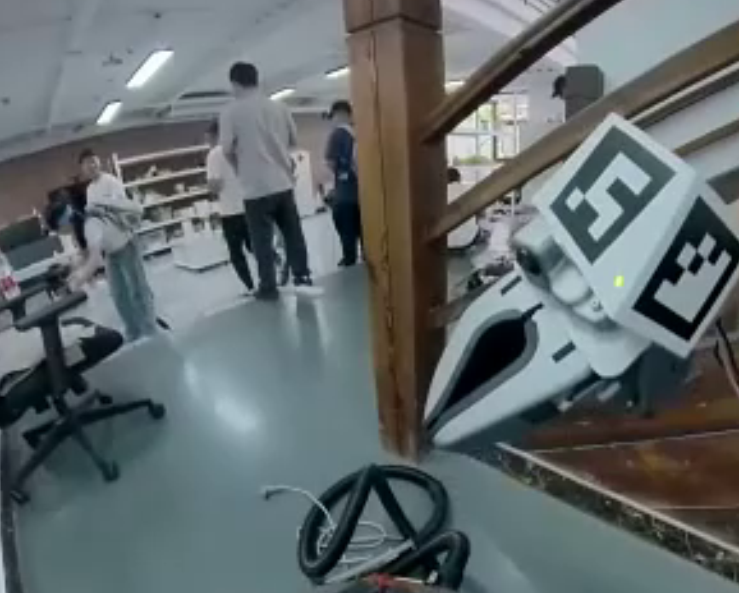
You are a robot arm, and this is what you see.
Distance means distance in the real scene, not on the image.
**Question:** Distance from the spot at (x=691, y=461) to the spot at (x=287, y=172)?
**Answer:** about 2.59 m

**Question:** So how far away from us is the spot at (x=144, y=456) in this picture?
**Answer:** about 1.25 m

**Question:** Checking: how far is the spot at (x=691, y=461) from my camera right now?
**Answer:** about 0.64 m

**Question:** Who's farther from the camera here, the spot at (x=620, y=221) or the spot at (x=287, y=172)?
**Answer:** the spot at (x=287, y=172)

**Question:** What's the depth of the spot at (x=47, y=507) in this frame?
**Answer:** about 0.99 m

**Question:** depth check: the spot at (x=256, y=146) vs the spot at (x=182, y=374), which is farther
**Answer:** the spot at (x=256, y=146)

